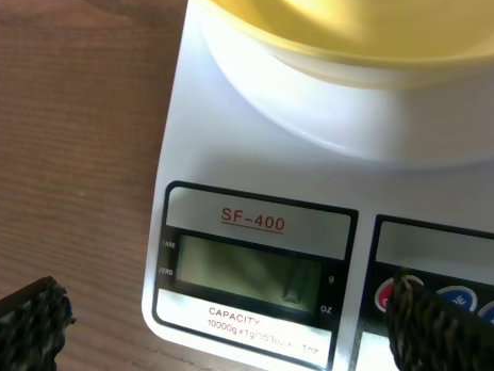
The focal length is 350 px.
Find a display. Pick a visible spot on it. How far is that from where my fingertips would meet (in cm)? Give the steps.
Where the fingertips would meet: pixel (225, 302), depth ≈ 9.5 cm
Display: pixel (274, 278), depth ≈ 12.1 cm
Forward = object depth - fingertip depth = 12.1 - 9.5 = 2.6 cm
Right of the fingertips ≈ 1.7 cm
Down from the fingertips ≈ 0.1 cm
Straight-line distance = sqrt(forward^2 + right^2 + down^2) = sqrt(2.6^2 + 1.7^2 + 0.1^2) = 3.1 cm
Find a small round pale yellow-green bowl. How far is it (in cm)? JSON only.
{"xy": [467, 17], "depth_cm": 9.4}
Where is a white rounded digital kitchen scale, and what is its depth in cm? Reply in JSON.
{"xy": [291, 223], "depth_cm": 11.8}
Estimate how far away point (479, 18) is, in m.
0.093
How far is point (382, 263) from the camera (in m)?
0.111
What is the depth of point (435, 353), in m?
0.080
